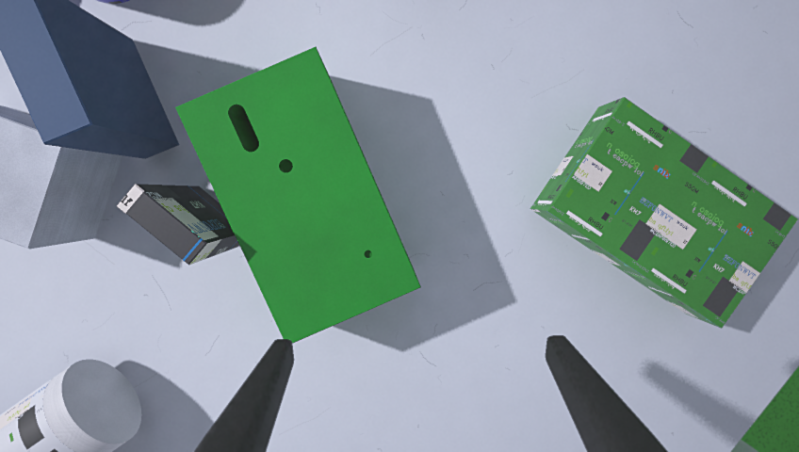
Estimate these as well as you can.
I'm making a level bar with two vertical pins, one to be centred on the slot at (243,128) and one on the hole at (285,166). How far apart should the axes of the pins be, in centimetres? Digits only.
3

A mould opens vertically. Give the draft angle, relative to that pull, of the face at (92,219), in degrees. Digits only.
0

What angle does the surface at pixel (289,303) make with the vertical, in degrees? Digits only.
90

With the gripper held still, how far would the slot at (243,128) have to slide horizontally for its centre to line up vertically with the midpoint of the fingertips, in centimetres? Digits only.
14

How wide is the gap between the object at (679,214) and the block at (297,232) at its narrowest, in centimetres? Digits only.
10

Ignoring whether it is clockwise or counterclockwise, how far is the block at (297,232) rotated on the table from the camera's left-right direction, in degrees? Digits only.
67

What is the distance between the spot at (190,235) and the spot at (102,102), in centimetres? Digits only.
9

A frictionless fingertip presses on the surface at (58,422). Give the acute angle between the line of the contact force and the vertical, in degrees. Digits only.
10

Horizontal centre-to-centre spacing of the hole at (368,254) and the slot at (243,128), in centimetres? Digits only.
11

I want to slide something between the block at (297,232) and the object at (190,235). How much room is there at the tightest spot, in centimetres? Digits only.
1

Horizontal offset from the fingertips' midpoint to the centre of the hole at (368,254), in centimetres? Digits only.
3

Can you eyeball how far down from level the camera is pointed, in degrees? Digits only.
86

